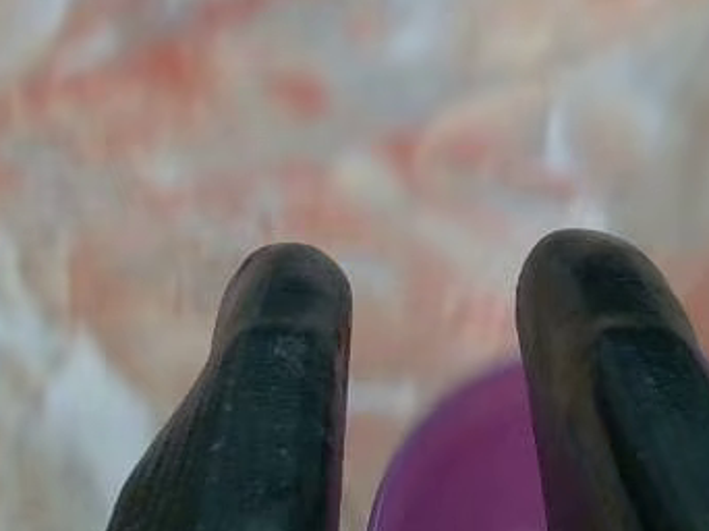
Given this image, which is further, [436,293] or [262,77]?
[262,77]

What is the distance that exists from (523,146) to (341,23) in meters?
0.093

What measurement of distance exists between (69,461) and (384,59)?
179 mm

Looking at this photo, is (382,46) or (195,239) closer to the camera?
(195,239)

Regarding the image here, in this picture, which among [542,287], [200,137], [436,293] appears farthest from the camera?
[200,137]

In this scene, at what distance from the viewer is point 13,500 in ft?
0.713

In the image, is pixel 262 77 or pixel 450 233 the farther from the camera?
pixel 262 77

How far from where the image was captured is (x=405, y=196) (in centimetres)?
27.1

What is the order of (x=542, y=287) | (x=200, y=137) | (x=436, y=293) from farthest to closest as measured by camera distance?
(x=200, y=137) → (x=436, y=293) → (x=542, y=287)

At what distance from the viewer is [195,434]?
66 mm

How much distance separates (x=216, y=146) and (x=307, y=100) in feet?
0.123

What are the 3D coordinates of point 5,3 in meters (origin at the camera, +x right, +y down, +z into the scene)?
(-0.143, -0.108, 0.341)

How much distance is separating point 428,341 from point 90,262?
10.8cm

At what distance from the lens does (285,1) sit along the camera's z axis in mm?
333

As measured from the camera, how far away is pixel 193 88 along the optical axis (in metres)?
0.305

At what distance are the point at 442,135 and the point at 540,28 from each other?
70 millimetres

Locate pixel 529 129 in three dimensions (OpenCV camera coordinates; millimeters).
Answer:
(61, -47, 286)

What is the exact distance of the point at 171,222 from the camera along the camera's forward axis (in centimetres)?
26.8

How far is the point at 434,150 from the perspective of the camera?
28.2 cm

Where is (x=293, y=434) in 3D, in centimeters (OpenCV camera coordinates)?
(-0.5, 1.3, 6.6)

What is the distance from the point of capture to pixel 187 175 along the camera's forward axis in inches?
11.06

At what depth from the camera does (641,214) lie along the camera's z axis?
0.262m

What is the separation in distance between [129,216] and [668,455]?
23.2 centimetres
